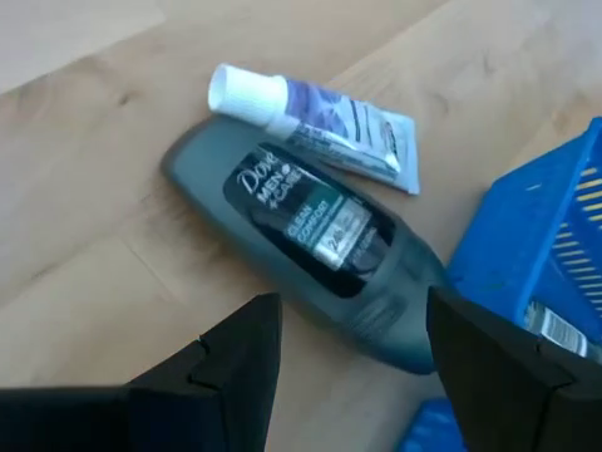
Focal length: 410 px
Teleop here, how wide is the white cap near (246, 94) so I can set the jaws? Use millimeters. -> 16 millimeters
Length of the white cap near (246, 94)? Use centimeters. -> 2.6 centimeters
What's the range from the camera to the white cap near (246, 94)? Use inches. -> 5.1 inches
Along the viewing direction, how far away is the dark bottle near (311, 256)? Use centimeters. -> 11.9 centimeters
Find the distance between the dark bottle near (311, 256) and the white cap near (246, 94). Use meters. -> 0.056 meters
